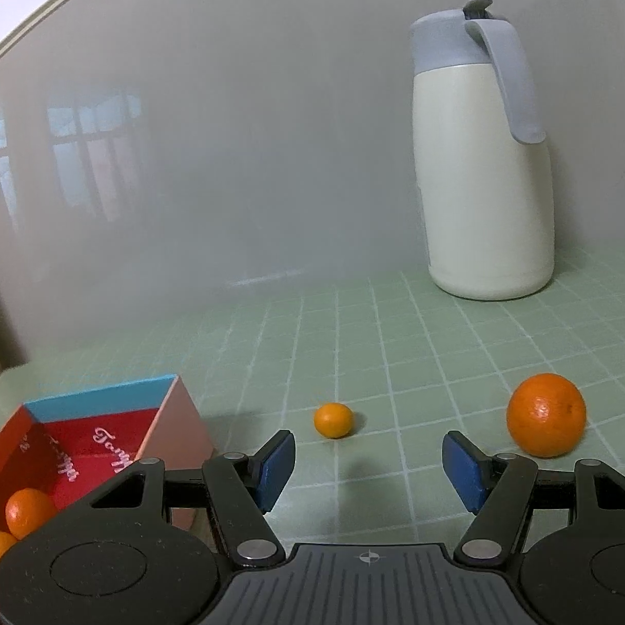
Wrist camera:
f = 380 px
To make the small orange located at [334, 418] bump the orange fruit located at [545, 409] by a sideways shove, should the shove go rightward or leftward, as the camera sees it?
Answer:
Rightward.
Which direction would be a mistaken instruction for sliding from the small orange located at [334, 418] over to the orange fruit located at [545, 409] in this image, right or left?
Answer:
Left.
